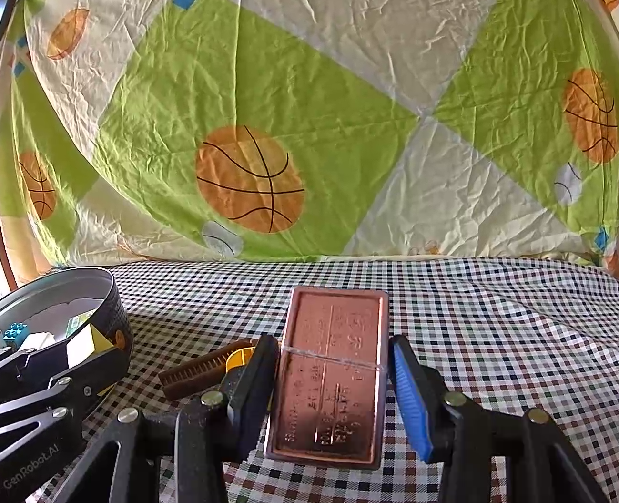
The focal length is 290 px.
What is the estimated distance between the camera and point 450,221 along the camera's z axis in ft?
1.25

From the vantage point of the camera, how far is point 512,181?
33.5 centimetres

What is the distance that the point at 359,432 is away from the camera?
0.09 m

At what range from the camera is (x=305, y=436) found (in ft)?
0.29

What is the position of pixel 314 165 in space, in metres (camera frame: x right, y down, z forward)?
(0.005, -0.112, 0.372)

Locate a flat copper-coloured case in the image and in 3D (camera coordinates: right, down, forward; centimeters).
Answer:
(333, 377), at (0.8, 4.6, 10.0)

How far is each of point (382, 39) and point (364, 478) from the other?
1.448 feet

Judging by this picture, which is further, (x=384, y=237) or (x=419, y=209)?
(x=384, y=237)

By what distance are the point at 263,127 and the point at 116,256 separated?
14.82 inches

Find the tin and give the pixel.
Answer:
(109,291)

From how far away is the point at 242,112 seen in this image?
34.9cm

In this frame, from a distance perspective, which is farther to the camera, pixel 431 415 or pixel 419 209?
pixel 419 209

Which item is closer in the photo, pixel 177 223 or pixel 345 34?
pixel 345 34

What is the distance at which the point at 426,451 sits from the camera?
6.0 centimetres

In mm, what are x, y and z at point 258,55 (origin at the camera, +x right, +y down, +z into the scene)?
(-71, -256, 317)

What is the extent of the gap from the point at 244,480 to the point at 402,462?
9.9 centimetres

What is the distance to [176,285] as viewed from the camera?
15.57 inches

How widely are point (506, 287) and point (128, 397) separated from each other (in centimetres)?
43.6

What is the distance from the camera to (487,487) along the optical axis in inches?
1.44
